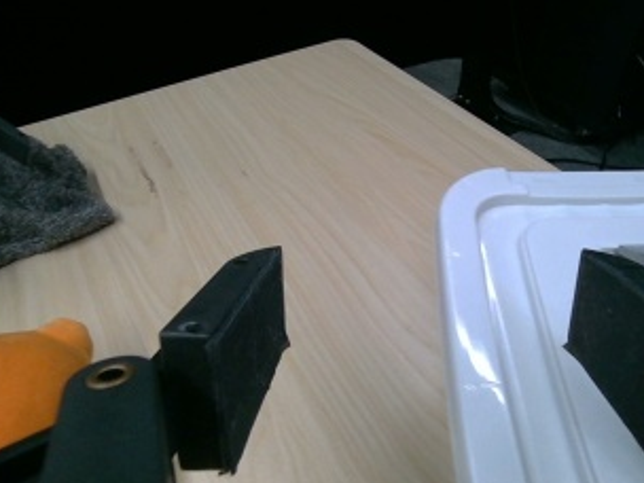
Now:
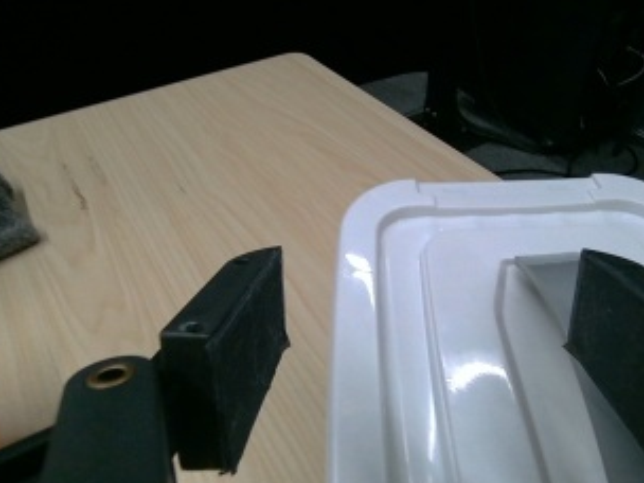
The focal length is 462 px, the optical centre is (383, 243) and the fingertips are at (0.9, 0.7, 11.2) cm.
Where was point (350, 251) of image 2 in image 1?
[451, 236]
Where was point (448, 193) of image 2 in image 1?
[538, 183]
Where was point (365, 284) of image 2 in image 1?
[471, 269]
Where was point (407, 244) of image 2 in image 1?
[504, 232]
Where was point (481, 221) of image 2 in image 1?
[573, 210]
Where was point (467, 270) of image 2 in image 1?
[566, 257]
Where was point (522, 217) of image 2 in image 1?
[613, 207]
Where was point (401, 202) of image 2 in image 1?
[495, 190]
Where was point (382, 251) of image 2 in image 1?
[481, 237]
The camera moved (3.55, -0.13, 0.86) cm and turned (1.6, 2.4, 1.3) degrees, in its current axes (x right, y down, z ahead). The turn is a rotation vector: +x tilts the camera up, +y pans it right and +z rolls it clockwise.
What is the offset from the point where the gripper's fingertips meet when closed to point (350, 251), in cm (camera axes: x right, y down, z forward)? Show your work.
Same point in image 1: (451, 236)
Lens distortion: small
With the camera's turn undone = (451, 236) rotated by (-1.6, -2.4, -1.3) degrees = (431, 248)
Shift in x = 431 − 350 = 81 px
Pixels from centre = 431 − 383 = 48 px
Depth = (focal length × move right − pixels from centre × move ahead) ÷ shift = (462 × 3.55 − 48 × 0.86) ÷ 81 = (1640.1 − 41.28) ÷ 81 = 1598.82 ÷ 81 = 19.7 cm
Right of the camera = (x − centre x) × depth ÷ focal length = (350 − 383) × 19.7 ÷ 462 = -1.4 cm
Down from the camera = (y − centre y) × depth ÷ focal length = (251 − 243) × 19.7 ÷ 462 = 0.3 cm
From the fingertips = (right, down, depth) − fingertips = (-1.4, 0.3, 19.7) − (0.9, 0.7, 11.2) = (-2.3, -0.4, 8.5) cm
Between the fingers? no
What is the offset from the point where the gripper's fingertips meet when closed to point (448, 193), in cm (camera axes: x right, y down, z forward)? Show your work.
Same point in image 1: (538, 183)
Lens distortion: small
With the camera's turn undone = (538, 183) rotated by (-1.6, -2.4, -1.3) degrees = (515, 194)
Shift in x = 515 − 448 = 67 px
Pixels from centre = 515 − 383 = 132 px
Depth = (focal length × move right − pixels from centre × move ahead) ÷ shift = (462 × 3.55 − 132 × 0.86) ÷ 67 = (1640.1 − 113.52) ÷ 67 = 1526.58 ÷ 67 = 22.8 cm
Right of the camera = (x − centre x) × depth ÷ focal length = (448 − 383) × 22.8 ÷ 462 = 3.2 cm
Down from the camera = (y − centre y) × depth ÷ focal length = (193 − 243) × 22.8 ÷ 462 = -2.5 cm
From the fingertips = (right, down, depth) − fingertips = (3.2, -2.5, 22.8) − (0.9, 0.7, 11.2) = (2.3, -3.2, 11.6) cm
Between the fingers? no
